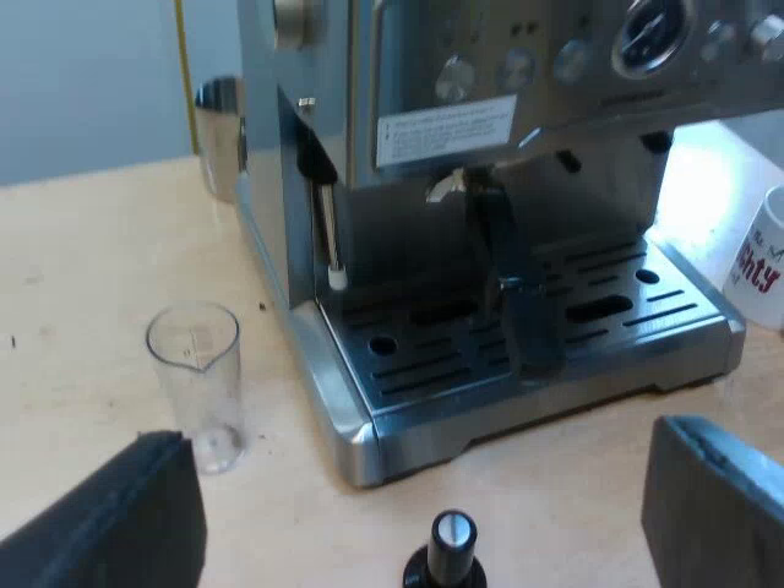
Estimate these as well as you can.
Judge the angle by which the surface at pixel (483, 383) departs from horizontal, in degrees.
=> Approx. 9 deg.
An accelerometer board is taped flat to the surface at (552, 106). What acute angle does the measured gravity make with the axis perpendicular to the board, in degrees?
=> Approx. 87 deg.
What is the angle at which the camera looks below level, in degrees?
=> Approx. 43 deg.
